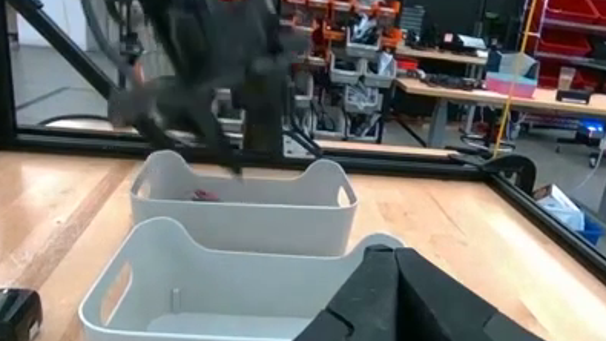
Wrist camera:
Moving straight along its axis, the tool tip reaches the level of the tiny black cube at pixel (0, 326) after 15.5 cm.
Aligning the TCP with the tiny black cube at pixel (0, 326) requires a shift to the left.
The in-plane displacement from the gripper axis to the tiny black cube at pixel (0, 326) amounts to 22.0 cm left and 13.3 cm down.
